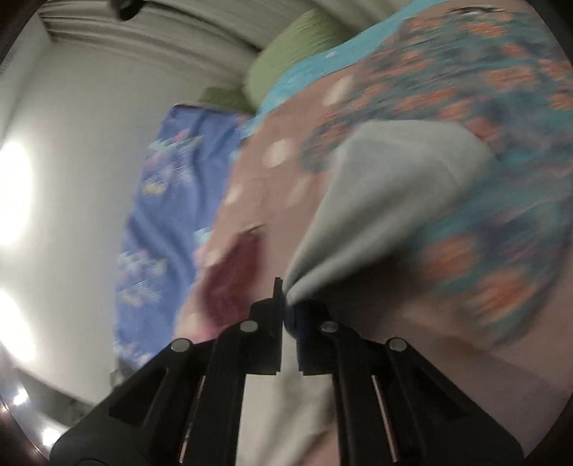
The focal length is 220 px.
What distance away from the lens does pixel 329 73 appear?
1.219 ft

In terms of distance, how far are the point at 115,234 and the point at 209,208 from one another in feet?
2.023

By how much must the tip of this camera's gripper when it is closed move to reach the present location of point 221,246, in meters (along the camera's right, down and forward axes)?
(-0.164, 0.011, 0.402)

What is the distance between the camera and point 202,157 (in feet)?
2.833

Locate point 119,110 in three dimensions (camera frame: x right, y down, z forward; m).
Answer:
(-0.956, -0.663, 0.850)

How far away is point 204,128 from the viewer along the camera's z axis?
86.0cm

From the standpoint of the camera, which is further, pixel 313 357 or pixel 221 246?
pixel 221 246

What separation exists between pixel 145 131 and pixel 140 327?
1.058 m

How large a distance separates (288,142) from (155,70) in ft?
3.979

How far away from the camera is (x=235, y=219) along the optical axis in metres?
0.518

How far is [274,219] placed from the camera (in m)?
0.374

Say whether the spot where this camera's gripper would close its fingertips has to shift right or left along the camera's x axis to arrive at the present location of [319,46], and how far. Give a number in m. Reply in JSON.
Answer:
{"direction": "right", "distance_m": 0.087}

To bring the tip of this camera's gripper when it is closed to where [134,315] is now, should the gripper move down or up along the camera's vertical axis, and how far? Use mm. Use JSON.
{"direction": "down", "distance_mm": 423}

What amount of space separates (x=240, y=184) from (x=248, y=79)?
2.027 ft

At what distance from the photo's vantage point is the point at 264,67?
26.02 inches

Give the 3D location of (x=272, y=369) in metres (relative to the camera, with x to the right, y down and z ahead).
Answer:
(-0.005, 0.052, 0.068)

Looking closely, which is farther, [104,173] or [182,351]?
[104,173]

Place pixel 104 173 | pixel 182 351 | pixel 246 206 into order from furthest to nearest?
pixel 104 173 > pixel 246 206 > pixel 182 351

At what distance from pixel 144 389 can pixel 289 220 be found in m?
0.268

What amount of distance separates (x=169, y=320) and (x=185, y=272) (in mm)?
278

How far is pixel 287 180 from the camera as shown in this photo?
0.390 meters

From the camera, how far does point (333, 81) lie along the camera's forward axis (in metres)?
0.345

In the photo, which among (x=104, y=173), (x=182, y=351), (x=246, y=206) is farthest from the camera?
(x=104, y=173)

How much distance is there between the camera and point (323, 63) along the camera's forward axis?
15.54 inches

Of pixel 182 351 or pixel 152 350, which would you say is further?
pixel 152 350

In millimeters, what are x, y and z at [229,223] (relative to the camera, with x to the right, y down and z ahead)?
(-143, -9, 537)

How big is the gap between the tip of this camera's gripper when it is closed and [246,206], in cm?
38.4
